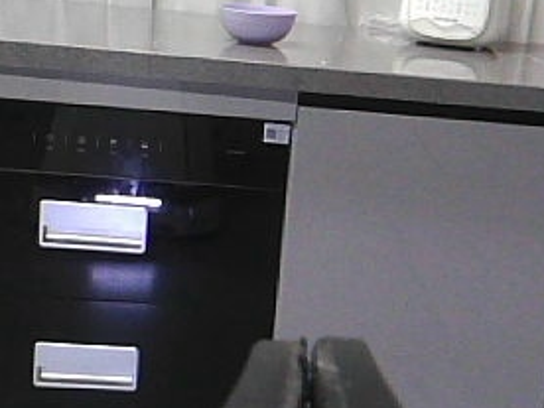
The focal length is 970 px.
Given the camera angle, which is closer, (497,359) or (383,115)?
(383,115)

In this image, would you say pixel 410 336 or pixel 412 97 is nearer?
pixel 412 97

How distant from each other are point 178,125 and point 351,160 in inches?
10.75

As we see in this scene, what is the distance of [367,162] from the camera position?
1.52 metres

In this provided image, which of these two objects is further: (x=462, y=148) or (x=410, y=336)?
(x=410, y=336)

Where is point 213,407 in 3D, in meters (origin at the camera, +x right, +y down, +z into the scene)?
(-0.096, 0.337, 1.641)

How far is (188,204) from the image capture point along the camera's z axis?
1.53 meters

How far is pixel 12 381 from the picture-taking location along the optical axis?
1.62 meters

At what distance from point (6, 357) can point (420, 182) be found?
2.365 ft

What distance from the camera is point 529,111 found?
4.907 ft

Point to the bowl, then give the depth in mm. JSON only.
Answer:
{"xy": [261, 22], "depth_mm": 1587}

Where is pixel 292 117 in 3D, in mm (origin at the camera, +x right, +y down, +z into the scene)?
(32, -133, 1495)

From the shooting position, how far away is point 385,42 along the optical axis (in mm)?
1828

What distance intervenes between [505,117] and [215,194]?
18.38 inches

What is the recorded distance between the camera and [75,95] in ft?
4.84

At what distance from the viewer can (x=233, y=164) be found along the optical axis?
1515 millimetres

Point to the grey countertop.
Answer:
[77,30]

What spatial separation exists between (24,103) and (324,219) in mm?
491

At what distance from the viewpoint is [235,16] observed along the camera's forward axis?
1597 millimetres
